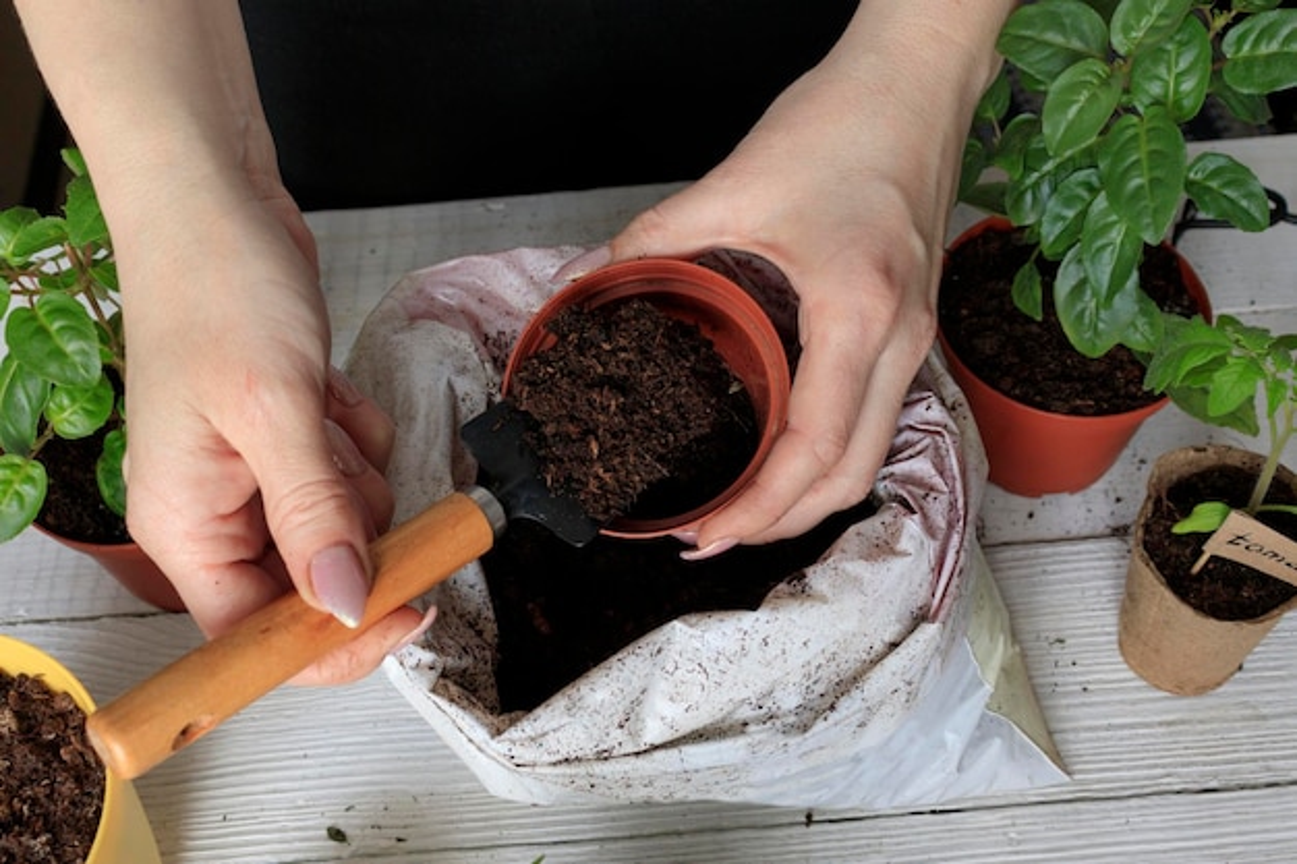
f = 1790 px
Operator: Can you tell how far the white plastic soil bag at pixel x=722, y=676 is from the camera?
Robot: 59.6 cm
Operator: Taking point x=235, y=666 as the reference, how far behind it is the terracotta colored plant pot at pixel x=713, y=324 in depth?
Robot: 12.5 cm
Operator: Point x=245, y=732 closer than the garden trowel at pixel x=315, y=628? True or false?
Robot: False
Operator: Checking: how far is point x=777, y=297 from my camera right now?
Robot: 68.3 cm
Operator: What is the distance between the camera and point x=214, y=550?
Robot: 56.9 cm
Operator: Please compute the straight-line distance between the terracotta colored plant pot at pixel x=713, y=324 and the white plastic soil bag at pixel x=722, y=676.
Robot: 13.2 cm
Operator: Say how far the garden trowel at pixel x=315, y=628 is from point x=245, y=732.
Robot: 17.3 cm
